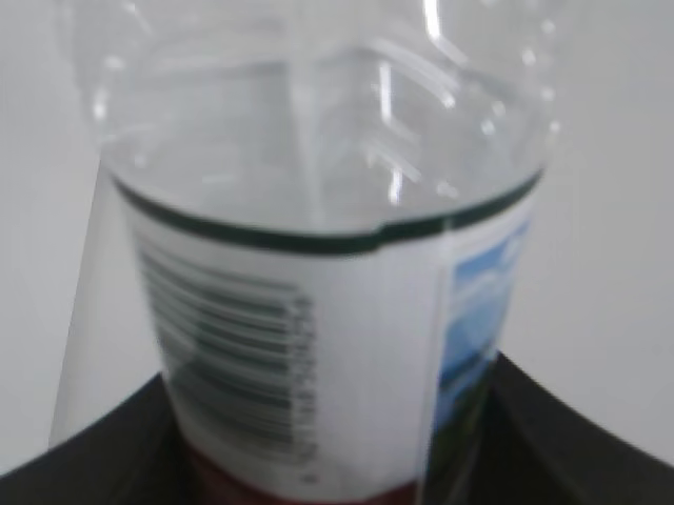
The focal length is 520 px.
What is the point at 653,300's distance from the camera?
248mm

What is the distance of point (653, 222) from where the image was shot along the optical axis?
0.820 feet
